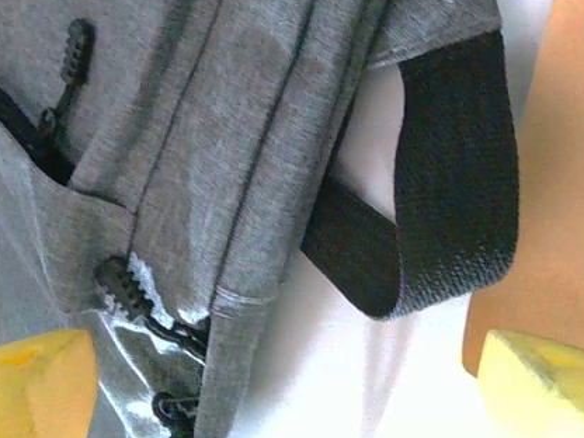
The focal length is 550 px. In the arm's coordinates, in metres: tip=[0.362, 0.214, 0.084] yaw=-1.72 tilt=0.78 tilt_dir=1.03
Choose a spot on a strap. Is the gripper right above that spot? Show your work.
Strap: at (449, 242)
Spot straight below the gripper: (405, 289)
Offset right in the picture: about 0.007 m
Offset up in the picture: about 0.011 m
Picture right, in the arm's axes = (cos(yaw), sin(yaw)) = (cos(-1.72), sin(-1.72)) = (-0.149, -0.989)
Picture up, in the arm's axes = (-sin(yaw), cos(yaw)) = (0.989, -0.149)
Move = offset right * picture right + offset up * picture up = 0.007 * (-0.149, -0.989) + 0.011 * (0.989, -0.149) = (0.010, -0.009) m
New position = tip + move = (0.362, 0.214) + (0.010, -0.009) = (0.372, 0.205) m
Length of the move = sqrt(0.010^2 + (-0.009)^2) = 0.013 m
Lined up (within 0.02 m)? 0.013 < 0.02, so yes
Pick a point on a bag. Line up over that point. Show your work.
Bag: at (163, 6)
Spot straight below the gripper: (405, 289)
Offset right in the picture: about -0.072 m
Offset up in the picture: about 0.064 m
Picture right, in the arm's axes = (cos(yaw), sin(yaw)) = (cos(-1.72), sin(-1.72)) = (-0.149, -0.989)
Picture up, in the arm's axes = (-sin(yaw), cos(yaw)) = (0.989, -0.149)
Move = offset right * picture right + offset up * picture up = -0.072 * (-0.149, -0.989) + 0.064 * (0.989, -0.149) = (0.074, 0.062) m
New position = tip + move = (0.362, 0.214) + (0.074, 0.062) = (0.436, 0.276) m
Length of the move = sqrt(0.074^2 + 0.062^2) = 0.097 m
Already lined up (within 0.02 m)? 0.097 >= 0.02, so no
